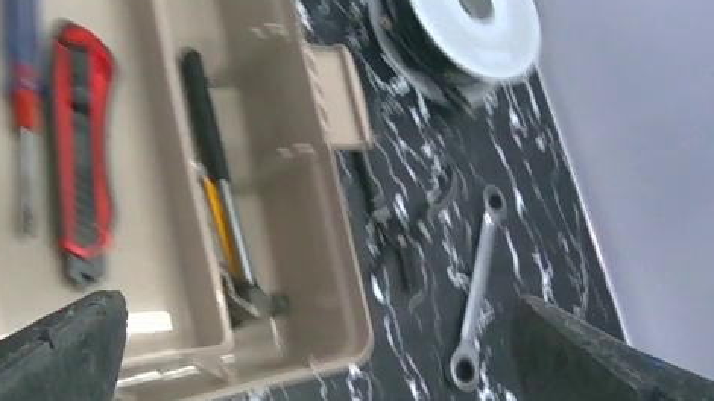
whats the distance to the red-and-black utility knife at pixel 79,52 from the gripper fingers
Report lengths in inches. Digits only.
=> 11.9
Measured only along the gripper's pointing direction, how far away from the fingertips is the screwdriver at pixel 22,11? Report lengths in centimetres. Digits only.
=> 25.8
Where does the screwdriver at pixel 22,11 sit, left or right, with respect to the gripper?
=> left
